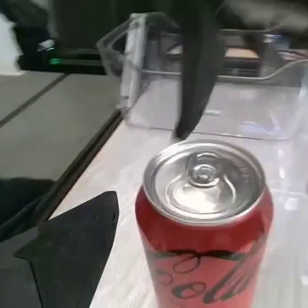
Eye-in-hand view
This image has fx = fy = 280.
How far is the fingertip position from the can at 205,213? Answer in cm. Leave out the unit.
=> 1.0
